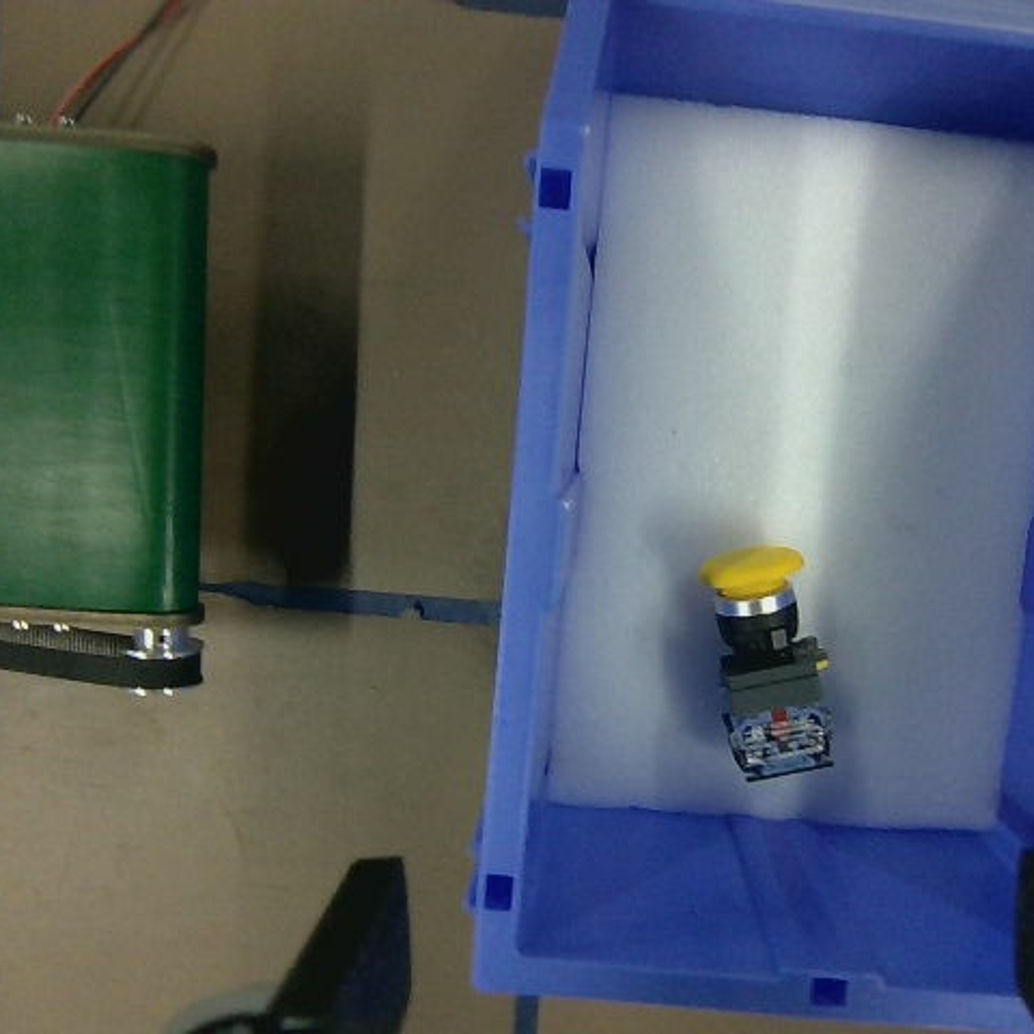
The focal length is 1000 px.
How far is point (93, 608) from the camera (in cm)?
33.5
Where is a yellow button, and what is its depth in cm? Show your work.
Position in the image: (755, 571)
Opposite edges: (703, 580), (801, 566)
Size in pixels = sqrt((801 - 703)**2 + (580 - 566)**2) = 99 px
True size ~ 3.5 cm
Distance from the camera = focal length * true size / size in pixels = 1000 * 3.5 / 99 = 35.4 cm
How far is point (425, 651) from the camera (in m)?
0.411
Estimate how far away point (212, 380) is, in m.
0.397
